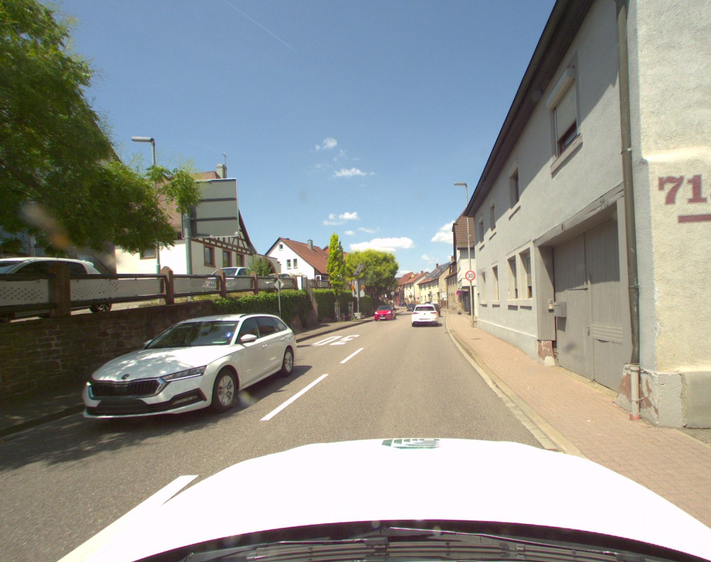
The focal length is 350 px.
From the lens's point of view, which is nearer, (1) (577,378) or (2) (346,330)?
(1) (577,378)

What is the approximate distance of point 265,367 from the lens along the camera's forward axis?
23.1 ft

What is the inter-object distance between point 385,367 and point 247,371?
3.54m

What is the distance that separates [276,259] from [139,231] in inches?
1331

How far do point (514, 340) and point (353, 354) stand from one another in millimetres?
4989

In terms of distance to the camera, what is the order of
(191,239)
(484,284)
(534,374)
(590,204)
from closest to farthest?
(590,204), (534,374), (191,239), (484,284)

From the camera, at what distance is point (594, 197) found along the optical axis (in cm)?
509

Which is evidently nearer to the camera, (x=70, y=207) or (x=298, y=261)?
(x=70, y=207)

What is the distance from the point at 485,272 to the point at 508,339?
5419mm

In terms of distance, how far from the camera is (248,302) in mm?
15426

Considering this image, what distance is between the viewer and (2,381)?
677cm

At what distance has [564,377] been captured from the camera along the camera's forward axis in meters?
6.26

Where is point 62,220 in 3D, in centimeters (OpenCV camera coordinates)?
(-591, -120, 836)

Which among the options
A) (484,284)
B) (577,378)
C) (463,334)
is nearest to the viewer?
(577,378)

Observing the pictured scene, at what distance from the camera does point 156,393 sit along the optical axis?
17.8 feet

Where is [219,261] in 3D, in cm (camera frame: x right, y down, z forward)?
(-1119, -148, 3224)

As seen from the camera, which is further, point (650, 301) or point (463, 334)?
point (463, 334)

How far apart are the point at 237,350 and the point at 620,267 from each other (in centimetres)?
597

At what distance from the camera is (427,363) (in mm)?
8937

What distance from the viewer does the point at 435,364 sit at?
875 cm

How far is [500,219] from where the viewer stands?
38.5 ft

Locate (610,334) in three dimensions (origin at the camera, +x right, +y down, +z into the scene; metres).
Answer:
(4.21, 0.86, 5.28)

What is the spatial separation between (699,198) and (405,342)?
10.9 meters
